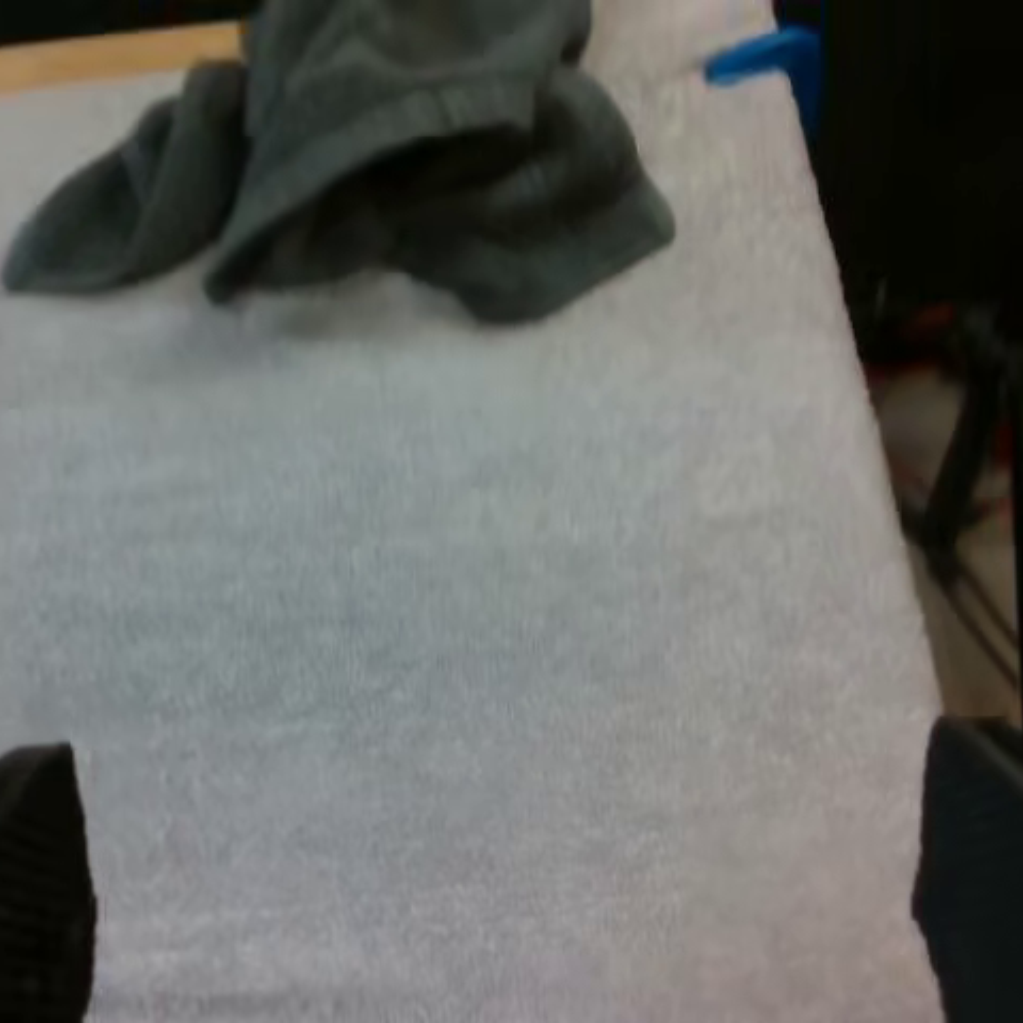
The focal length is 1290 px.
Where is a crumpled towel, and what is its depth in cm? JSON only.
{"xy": [369, 150], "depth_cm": 51.4}
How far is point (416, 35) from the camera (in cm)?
59.4
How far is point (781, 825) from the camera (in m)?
0.45
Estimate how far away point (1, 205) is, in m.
0.64
